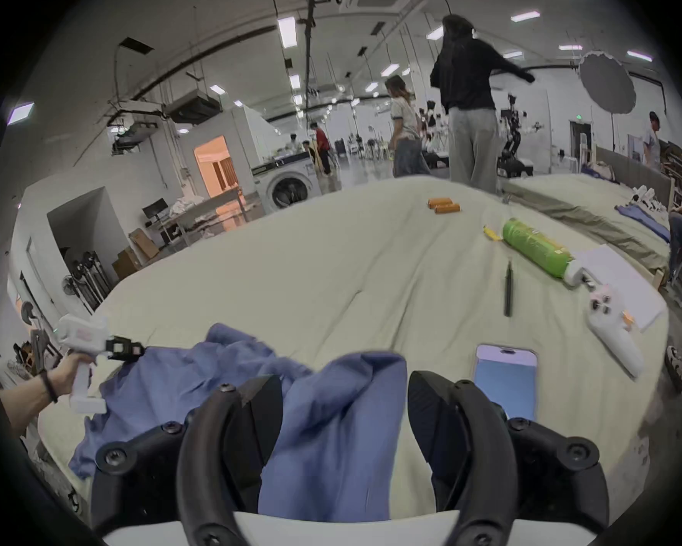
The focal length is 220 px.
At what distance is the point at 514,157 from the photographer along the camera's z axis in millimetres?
2650

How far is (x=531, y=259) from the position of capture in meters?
0.279

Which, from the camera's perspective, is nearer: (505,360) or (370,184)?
(505,360)

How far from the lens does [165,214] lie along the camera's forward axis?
464.3cm

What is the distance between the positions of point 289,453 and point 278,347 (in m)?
0.155

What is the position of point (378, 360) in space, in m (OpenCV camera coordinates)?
(0.036, 0.083, 0.195)

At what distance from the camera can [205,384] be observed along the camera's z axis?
23.8cm

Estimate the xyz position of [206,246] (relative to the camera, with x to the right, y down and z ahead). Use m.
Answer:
(-0.613, -0.125, 0.871)

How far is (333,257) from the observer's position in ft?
1.503

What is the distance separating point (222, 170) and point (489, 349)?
7.669 metres

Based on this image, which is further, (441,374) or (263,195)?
(263,195)

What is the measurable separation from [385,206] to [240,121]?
7022 millimetres

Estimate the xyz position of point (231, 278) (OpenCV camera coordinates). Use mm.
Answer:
(-277, 12, 509)

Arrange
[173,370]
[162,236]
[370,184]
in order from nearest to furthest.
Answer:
[173,370] < [370,184] < [162,236]

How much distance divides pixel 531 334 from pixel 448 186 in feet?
2.401

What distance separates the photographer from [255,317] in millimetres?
353

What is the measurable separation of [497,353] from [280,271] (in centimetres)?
42.4

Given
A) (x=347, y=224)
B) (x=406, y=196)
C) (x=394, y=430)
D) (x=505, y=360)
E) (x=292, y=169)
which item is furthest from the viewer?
(x=292, y=169)

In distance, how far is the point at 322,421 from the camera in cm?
16.5

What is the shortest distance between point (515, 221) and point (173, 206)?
8.697ft

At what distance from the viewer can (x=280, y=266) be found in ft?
1.603

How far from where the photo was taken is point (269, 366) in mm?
225

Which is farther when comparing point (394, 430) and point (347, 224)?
point (347, 224)
